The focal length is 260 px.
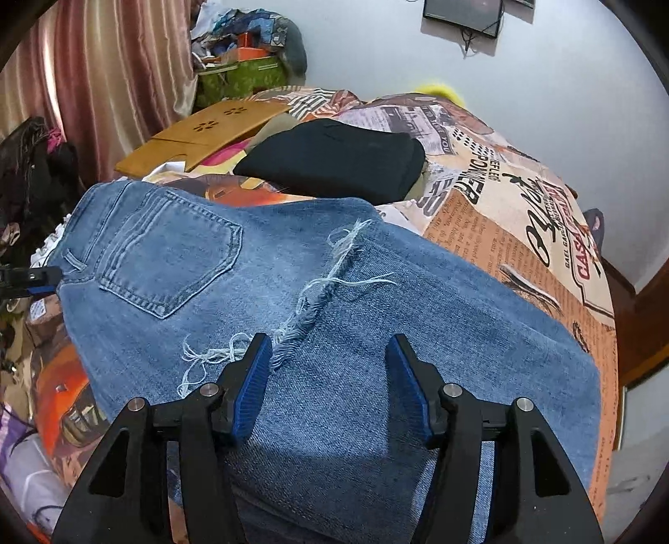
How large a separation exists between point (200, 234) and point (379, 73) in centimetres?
154.0

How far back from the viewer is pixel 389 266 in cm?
13.9

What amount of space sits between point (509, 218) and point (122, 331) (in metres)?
0.439

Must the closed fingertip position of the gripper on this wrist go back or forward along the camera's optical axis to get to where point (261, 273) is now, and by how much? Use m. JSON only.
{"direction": "forward", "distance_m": 0.038}

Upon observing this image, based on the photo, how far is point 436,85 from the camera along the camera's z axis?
1.036 meters

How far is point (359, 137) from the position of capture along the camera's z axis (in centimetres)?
37.5

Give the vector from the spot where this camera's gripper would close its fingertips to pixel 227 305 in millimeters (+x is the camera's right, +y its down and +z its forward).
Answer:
(-61, -20, 18)

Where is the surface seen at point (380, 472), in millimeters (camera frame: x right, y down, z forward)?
(22, 79, 82)

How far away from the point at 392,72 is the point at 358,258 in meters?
1.548

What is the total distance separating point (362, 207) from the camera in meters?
0.191

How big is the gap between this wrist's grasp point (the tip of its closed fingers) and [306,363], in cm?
2.2

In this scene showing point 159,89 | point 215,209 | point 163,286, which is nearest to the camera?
point 163,286

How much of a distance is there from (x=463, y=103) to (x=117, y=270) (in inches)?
62.86

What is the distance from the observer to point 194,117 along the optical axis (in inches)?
26.12

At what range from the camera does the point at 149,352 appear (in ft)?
0.401

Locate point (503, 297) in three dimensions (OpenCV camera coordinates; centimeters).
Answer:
(13.1, 1.4, 15.9)

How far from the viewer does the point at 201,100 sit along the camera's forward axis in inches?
49.00

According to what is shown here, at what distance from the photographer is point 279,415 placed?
0.310 ft

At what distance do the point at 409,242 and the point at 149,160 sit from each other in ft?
2.198

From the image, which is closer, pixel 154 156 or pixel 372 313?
pixel 372 313

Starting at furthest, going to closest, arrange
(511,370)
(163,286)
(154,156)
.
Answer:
(154,156), (163,286), (511,370)

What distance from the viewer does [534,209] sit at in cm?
29.9

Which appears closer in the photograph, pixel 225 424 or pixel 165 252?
pixel 225 424

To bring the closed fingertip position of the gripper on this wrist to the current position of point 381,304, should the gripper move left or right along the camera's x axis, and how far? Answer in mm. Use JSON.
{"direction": "right", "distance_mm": 26}

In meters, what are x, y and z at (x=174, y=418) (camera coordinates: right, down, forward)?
(-0.048, 0.044, 0.062)

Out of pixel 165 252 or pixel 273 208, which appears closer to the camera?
pixel 165 252
